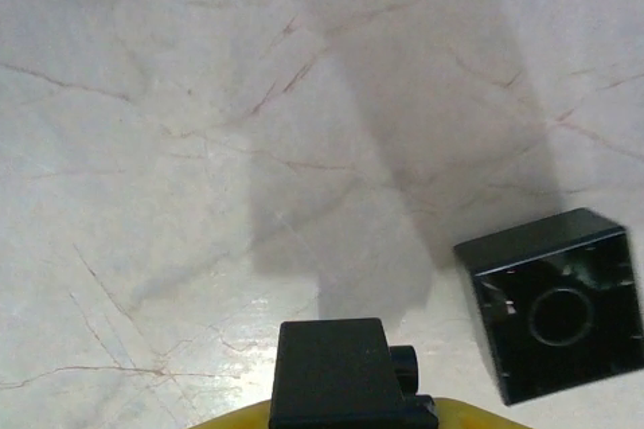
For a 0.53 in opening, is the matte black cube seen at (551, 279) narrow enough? No.
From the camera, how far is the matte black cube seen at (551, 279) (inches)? About 4.1 in.
